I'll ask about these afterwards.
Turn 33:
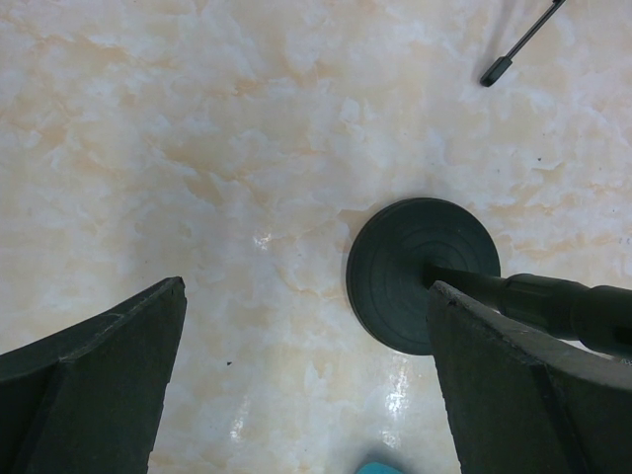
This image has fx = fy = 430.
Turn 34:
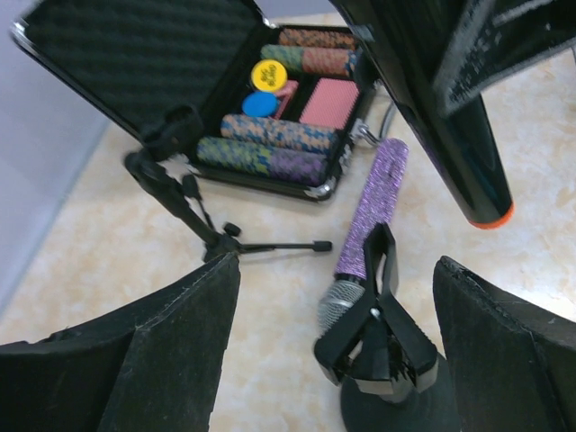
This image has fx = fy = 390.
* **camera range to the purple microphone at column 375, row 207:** 414 mm.
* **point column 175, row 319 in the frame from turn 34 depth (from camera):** 96 mm.
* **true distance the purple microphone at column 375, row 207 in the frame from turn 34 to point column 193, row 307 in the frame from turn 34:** 332 mm.
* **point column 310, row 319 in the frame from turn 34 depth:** 406 mm.
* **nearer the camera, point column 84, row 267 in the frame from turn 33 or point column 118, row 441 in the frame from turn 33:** Point column 118, row 441 in the frame from turn 33.
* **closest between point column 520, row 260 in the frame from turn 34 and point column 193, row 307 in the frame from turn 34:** Point column 193, row 307 in the frame from turn 34.
